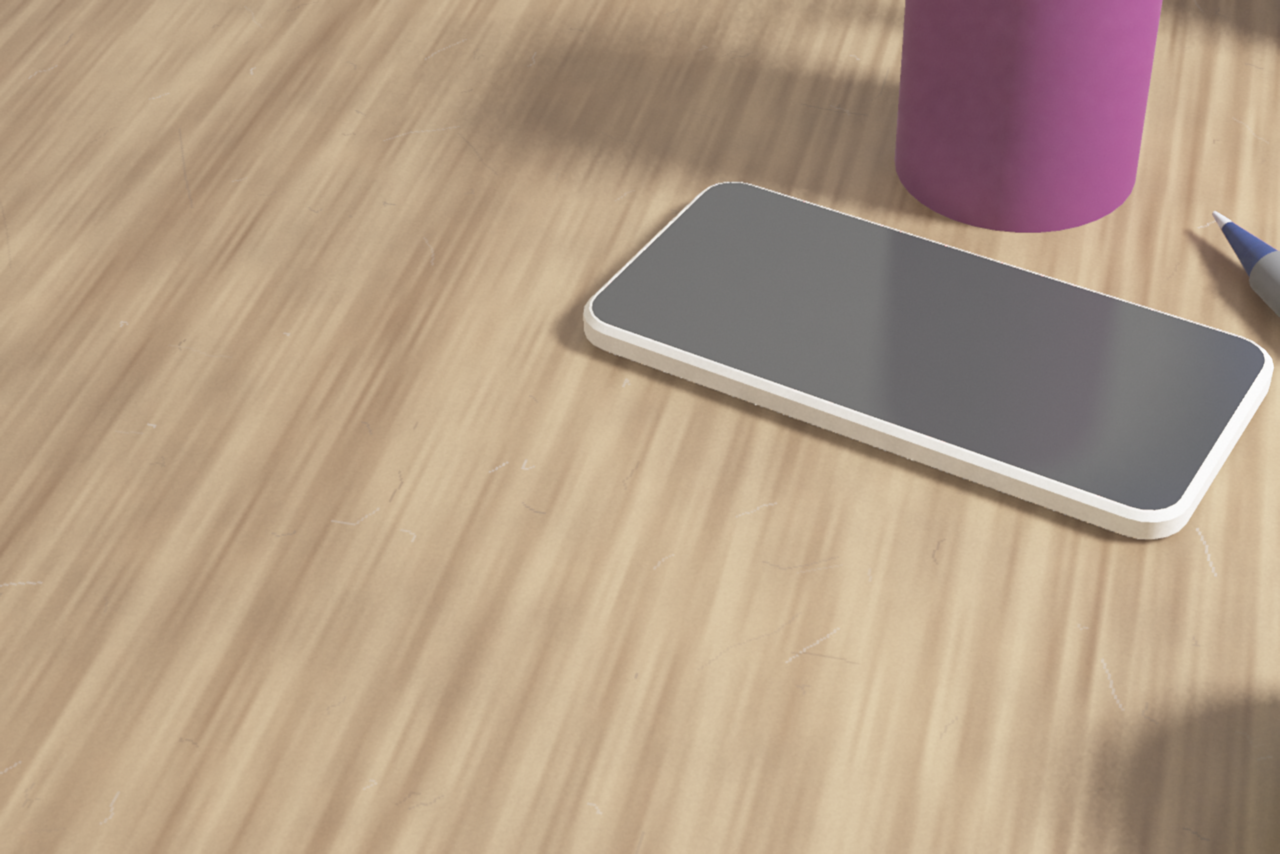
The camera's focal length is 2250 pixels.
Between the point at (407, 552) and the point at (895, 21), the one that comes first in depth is the point at (407, 552).
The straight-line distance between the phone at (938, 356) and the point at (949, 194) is 72 mm.
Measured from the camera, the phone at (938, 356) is 535 mm away.
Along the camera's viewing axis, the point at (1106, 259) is 579 mm out.
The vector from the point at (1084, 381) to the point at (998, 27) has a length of 93 mm.
